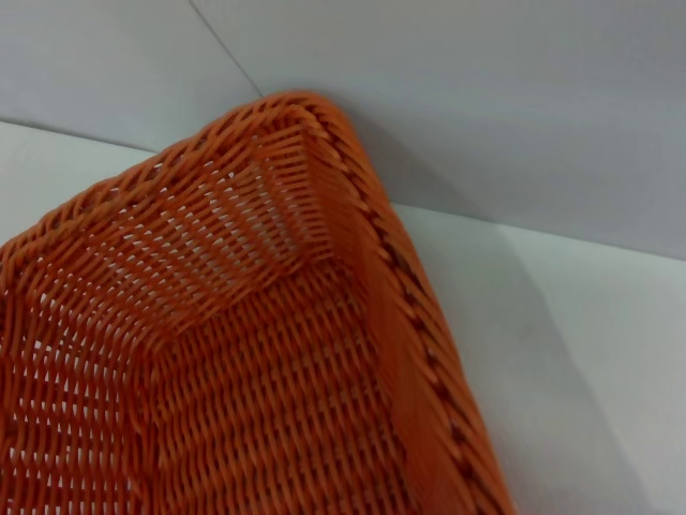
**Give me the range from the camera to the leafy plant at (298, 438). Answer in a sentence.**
I can't tell, because I don't see any leafy plant.

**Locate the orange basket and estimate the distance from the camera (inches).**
(248, 355), 12.8 in

